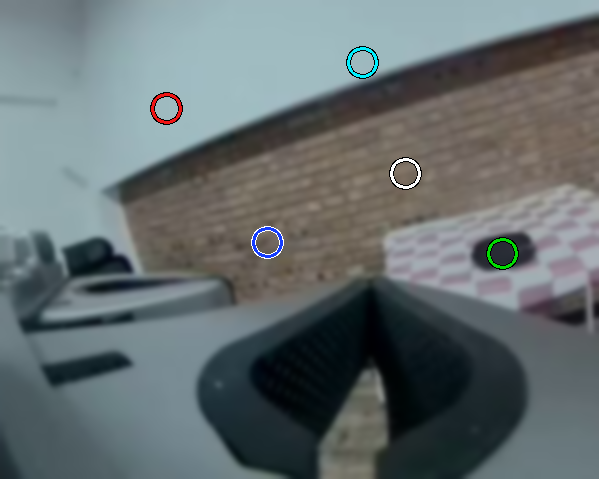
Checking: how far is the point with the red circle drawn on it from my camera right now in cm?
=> The picture puts the point with the red circle drawn on it at a depth of 137.3 cm.
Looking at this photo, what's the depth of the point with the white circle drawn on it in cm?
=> From the viewpoint of this photo, the point with the white circle drawn on it is 108.0 cm away.
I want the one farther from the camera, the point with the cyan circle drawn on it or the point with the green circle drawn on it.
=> Of the point with the cyan circle drawn on it and the point with the green circle drawn on it, the camera is farther from the point with the cyan circle drawn on it.
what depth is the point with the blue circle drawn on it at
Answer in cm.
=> The picture puts the point with the blue circle drawn on it at a depth of 151.3 cm.
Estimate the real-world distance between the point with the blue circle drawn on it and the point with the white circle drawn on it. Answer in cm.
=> The distance from the point with the blue circle drawn on it to the point with the white circle drawn on it is 80.7 cm.
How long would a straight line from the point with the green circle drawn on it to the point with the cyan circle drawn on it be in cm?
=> The segment joining the point with the green circle drawn on it and the point with the cyan circle drawn on it has a length of 84.6 cm.
